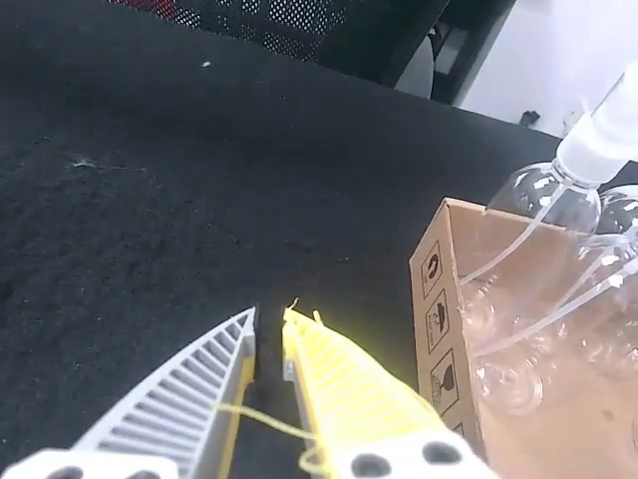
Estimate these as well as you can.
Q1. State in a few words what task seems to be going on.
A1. Packing or unpacking spray bottles

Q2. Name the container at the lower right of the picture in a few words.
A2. An open cardboard box

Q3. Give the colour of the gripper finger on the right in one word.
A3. Yellow

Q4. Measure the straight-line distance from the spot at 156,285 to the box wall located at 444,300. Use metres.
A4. The 3D distance between the spot at 156,285 and the box wall located at 444,300 comes to 0.138 meters.

